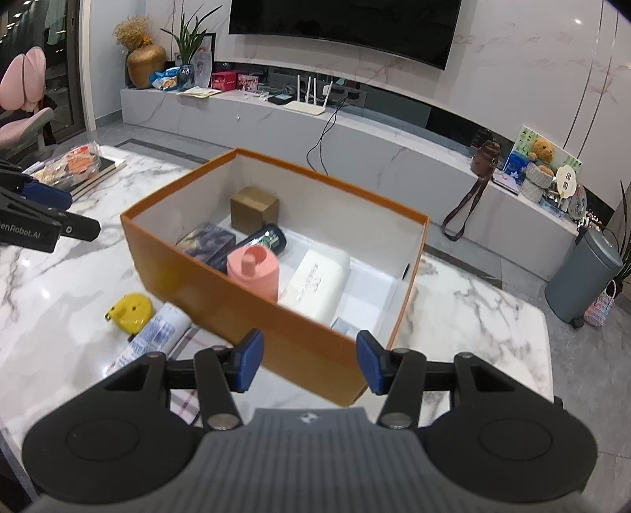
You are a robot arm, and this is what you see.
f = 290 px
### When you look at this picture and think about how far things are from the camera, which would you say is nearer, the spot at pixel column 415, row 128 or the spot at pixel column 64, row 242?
The spot at pixel column 64, row 242

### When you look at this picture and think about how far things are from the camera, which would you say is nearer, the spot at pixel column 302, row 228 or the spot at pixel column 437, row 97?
The spot at pixel column 302, row 228

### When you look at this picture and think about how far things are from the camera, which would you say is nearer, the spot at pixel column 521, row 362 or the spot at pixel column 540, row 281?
The spot at pixel column 521, row 362

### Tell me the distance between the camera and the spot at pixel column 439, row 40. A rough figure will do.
88 cm

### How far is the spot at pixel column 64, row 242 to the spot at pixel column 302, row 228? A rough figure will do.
41 cm

